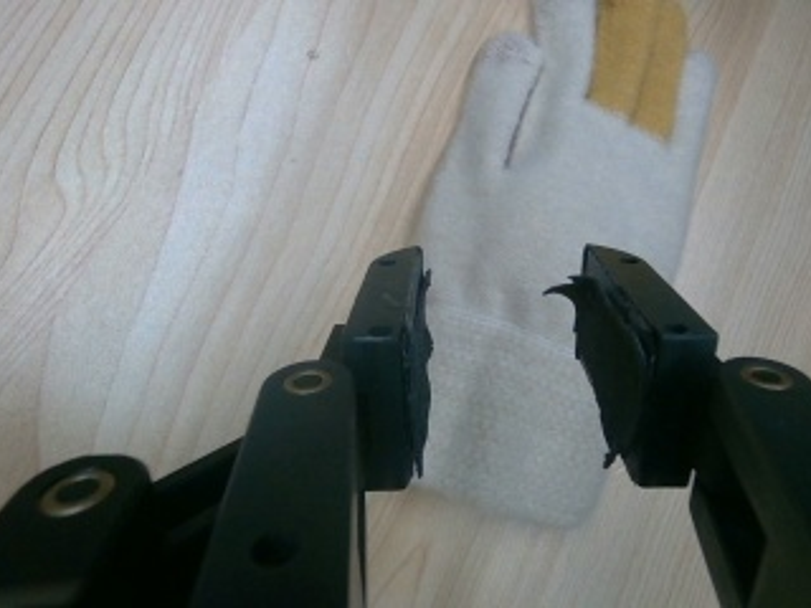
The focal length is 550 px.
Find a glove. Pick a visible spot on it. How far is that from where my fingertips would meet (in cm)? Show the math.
Where the fingertips would meet: pixel (490, 280), depth ≈ 10.8 cm
Glove: pixel (553, 181), depth ≈ 19.6 cm
Ahead = object depth - fingertip depth = 19.6 - 10.8 = 8.8 cm
Right of the fingertips ≈ 2.6 cm
Down from the fingertips ≈ -3.9 cm
Total distance = √(ahead² + right² + down²) = √(8.8² + 2.6² + (-3.9)²) = 10.0 cm
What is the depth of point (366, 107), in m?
0.197
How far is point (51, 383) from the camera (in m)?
0.165
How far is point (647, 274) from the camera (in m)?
0.096
